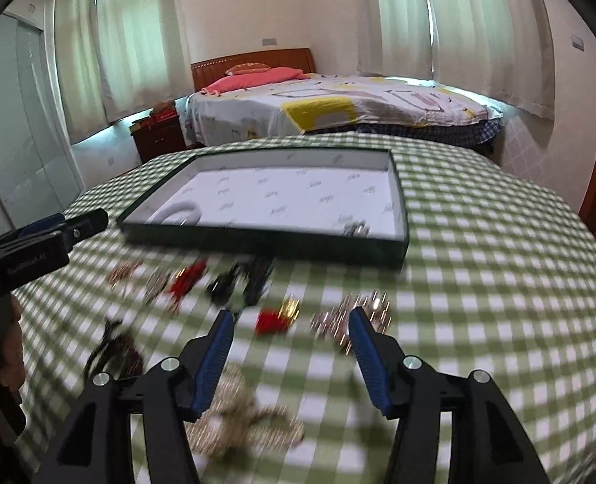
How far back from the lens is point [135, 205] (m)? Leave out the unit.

0.283

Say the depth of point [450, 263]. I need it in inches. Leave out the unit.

7.7

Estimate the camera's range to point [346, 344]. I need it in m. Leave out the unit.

0.150

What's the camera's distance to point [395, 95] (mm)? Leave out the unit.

818

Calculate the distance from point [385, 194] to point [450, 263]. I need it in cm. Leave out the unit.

12.4

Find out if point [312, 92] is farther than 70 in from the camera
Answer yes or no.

No.

